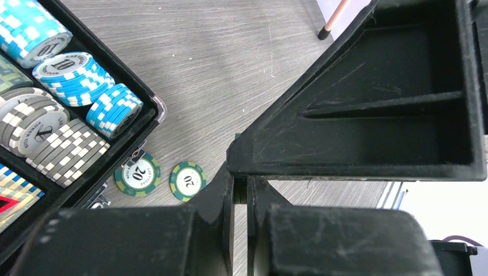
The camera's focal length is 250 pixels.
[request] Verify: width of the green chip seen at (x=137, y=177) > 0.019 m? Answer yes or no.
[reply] Yes.
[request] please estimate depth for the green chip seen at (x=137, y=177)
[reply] Around 8.6 in.
